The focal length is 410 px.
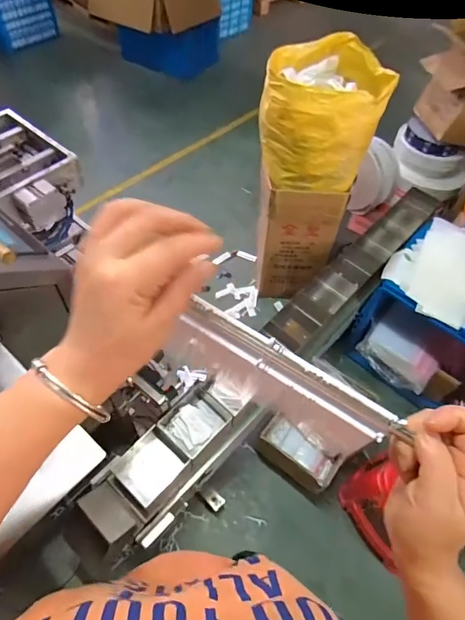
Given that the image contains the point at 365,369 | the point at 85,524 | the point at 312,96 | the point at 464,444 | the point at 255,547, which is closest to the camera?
the point at 464,444

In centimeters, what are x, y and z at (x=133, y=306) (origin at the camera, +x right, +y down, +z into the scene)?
(-5.8, -0.2, 24.2)

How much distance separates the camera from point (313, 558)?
3.927ft

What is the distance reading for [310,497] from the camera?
125.8 centimetres

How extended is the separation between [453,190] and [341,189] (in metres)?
0.999

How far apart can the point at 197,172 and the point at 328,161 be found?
1218mm

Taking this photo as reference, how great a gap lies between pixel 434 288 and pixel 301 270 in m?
0.463

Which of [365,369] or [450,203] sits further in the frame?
[450,203]

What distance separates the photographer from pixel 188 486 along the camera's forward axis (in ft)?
3.452

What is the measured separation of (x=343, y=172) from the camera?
1251 millimetres

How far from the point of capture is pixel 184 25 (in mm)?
2386

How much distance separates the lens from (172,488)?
1.027m

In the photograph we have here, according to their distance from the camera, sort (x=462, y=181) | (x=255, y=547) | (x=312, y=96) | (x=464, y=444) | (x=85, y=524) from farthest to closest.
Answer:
(x=462, y=181)
(x=255, y=547)
(x=312, y=96)
(x=85, y=524)
(x=464, y=444)

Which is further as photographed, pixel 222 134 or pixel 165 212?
pixel 222 134

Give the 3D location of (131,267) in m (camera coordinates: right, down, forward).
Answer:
(-0.058, -0.025, 0.236)

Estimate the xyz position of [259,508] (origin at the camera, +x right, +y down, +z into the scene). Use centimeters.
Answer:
(8.4, 62.4, 128.7)

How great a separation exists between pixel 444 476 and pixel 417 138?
1.942m

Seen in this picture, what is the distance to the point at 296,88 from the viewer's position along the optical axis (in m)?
1.071

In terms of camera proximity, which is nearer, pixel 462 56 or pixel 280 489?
pixel 280 489

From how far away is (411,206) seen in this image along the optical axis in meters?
1.559

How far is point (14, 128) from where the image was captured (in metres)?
0.952

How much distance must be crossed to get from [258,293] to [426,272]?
0.651 meters

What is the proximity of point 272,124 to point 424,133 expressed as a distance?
0.986 metres
